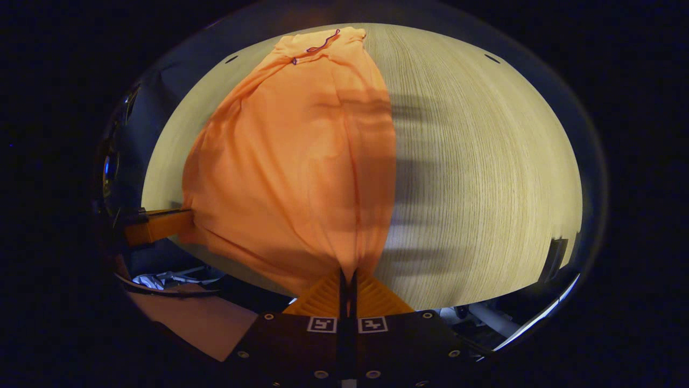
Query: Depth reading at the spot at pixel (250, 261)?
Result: Approx. 0.152 m
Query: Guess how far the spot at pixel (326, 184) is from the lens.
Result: Approx. 0.143 m
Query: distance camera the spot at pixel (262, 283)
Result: Approx. 0.160 m
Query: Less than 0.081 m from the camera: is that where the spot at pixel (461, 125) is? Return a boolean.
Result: False
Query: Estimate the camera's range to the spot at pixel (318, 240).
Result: Approx. 0.141 m
